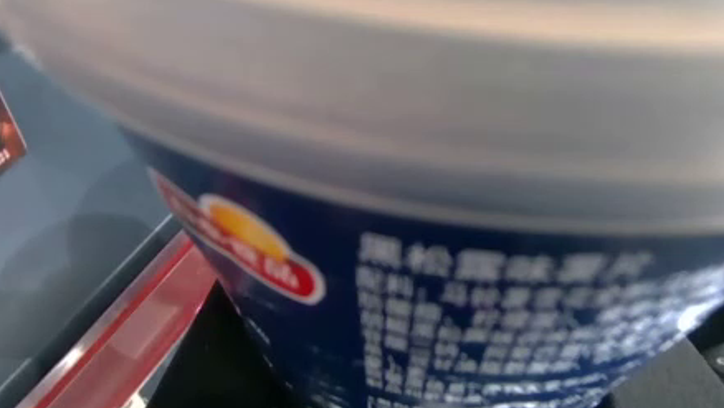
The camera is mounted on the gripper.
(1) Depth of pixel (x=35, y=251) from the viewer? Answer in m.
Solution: approximately 0.228 meters
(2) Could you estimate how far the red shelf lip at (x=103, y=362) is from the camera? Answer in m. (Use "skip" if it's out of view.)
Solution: approximately 0.223 meters
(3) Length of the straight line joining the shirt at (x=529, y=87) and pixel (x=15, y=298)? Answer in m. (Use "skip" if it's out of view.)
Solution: skip
